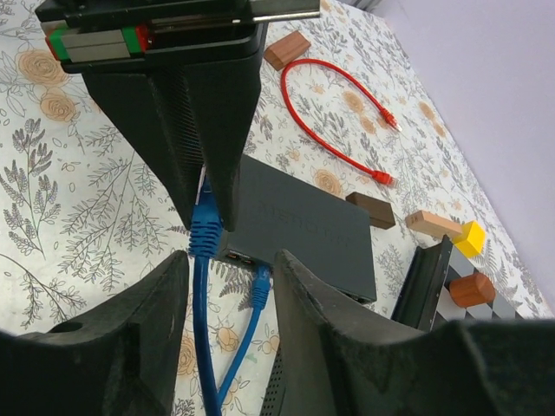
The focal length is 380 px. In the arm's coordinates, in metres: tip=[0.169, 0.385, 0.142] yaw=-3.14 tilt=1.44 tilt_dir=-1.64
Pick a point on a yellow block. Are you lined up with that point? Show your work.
Yellow block: at (469, 242)
Where the gripper would land, going straight down: (136, 332)
Error right in the image ≈ 0.404 m
Error up in the image ≈ 0.151 m
Image right, in the arm's axes = (cos(yaw), sin(yaw)) = (cos(-3.14), sin(-3.14)) = (-1.000, -0.002)
Image up, in the arm's axes = (-sin(yaw), cos(yaw)) = (0.002, -1.000)
Move = error right · image right + error up · image up = 0.404 · (-1.000, -0.002) + 0.151 · (0.002, -1.000) = (-0.404, -0.152) m
Target = tip + move = (0.169, 0.385) + (-0.404, -0.152) = (-0.235, 0.233) m
Length of the move = √((-0.404)² + (-0.152)²) = 0.432 m
Lined up (within 0.02 m)? 0.432 ≥ 0.02, so no
